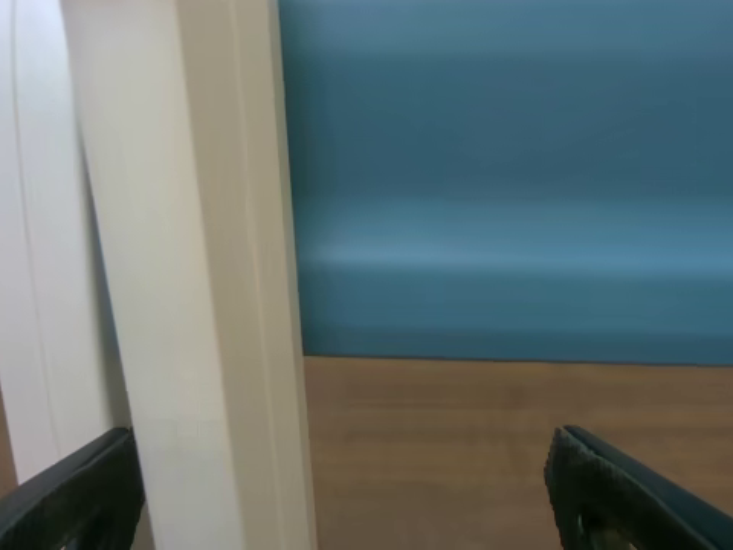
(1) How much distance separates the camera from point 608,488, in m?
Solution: 0.083 m.
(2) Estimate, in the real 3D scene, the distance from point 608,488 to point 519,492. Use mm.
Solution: 265 mm.
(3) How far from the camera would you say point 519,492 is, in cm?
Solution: 32.0 cm.
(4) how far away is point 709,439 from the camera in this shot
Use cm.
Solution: 36.4 cm.
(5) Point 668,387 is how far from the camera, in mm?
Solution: 412 mm.
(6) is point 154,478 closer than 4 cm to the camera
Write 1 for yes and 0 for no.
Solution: 0
